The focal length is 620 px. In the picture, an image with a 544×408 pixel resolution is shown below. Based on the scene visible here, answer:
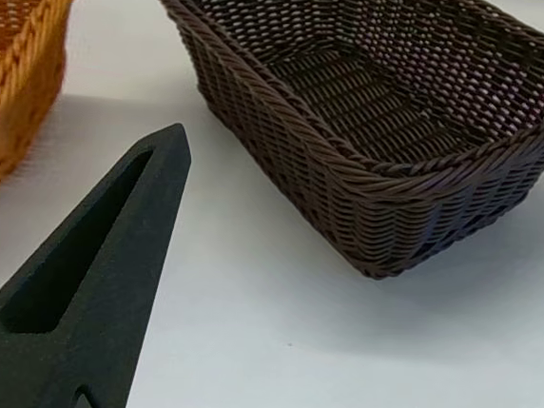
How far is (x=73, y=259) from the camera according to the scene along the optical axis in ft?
0.31

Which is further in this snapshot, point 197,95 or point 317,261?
point 197,95

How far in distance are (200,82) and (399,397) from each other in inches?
10.98

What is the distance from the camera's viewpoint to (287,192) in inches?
16.60

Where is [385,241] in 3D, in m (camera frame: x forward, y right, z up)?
(0.339, 0.063, -0.020)

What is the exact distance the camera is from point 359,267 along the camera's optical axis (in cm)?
37.5

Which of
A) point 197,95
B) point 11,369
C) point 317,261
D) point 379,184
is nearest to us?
point 11,369

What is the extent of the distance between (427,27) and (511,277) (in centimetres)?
21.0

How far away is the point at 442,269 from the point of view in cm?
38.5

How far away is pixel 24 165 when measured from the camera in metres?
0.46

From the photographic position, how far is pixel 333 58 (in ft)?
1.77

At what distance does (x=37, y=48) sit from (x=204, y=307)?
0.20 m

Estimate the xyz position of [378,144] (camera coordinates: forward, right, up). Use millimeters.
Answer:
(454, 79, 44)

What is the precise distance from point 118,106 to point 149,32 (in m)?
0.13

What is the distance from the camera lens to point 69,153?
1.543ft

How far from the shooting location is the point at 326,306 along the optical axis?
363 mm

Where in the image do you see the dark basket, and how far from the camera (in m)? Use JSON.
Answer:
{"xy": [367, 200], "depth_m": 0.309}

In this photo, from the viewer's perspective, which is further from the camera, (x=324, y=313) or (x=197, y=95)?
(x=197, y=95)
